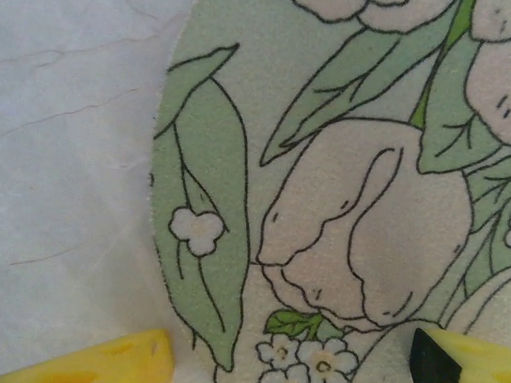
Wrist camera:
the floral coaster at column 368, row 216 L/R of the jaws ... right
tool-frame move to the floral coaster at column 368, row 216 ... right: 1.7 cm, then up: 3.4 cm, then forward: 0.6 cm
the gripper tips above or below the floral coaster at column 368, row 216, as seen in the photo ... below
